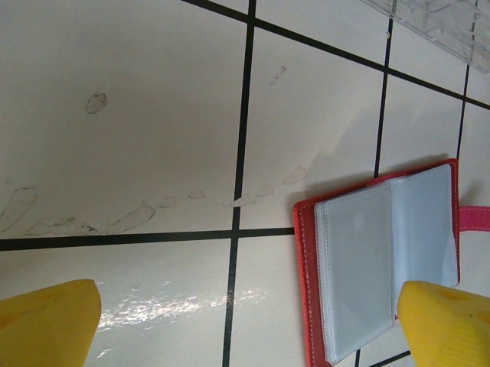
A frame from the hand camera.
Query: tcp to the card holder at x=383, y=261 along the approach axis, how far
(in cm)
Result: 7.9cm
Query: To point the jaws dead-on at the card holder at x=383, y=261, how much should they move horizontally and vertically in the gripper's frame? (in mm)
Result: Right: 85mm, down: 53mm
